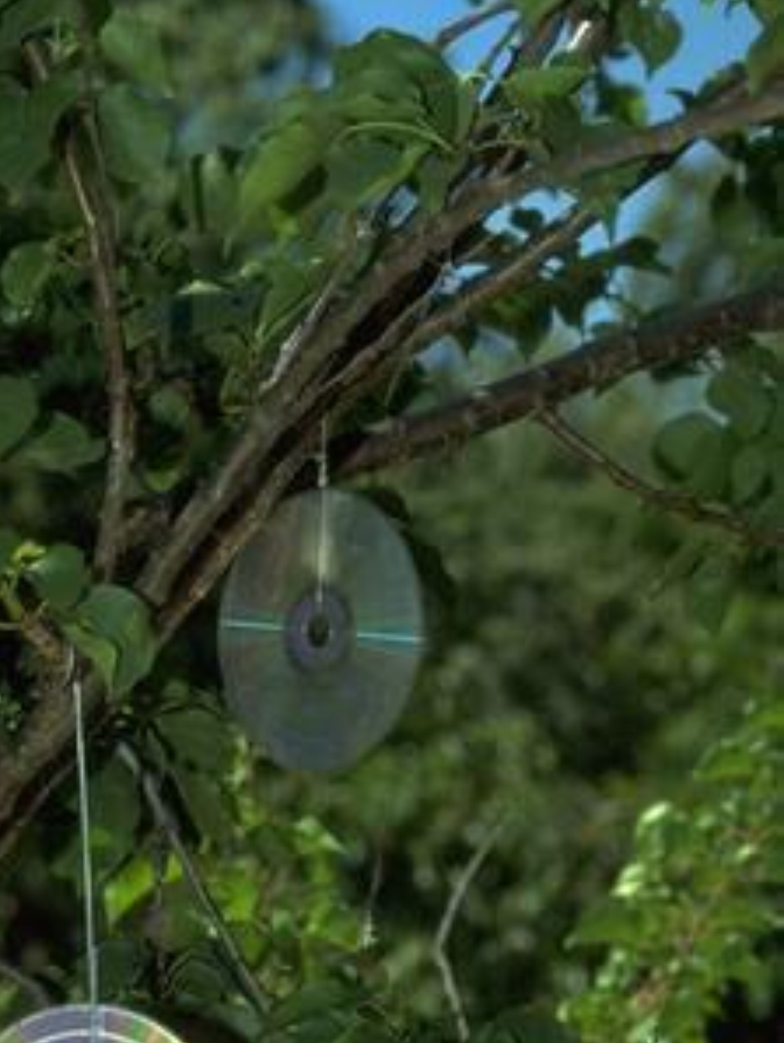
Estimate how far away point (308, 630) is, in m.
1.801
